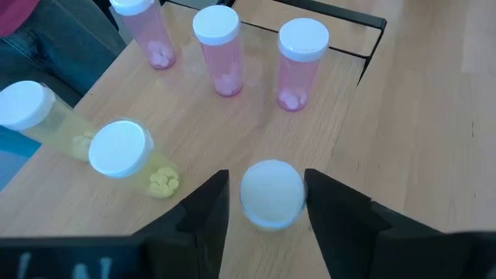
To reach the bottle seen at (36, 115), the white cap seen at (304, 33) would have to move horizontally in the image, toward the left.
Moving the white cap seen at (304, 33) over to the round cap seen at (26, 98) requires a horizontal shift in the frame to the left.
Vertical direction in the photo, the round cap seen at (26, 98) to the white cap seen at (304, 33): up.
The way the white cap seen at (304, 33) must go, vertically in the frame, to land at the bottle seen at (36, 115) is down.
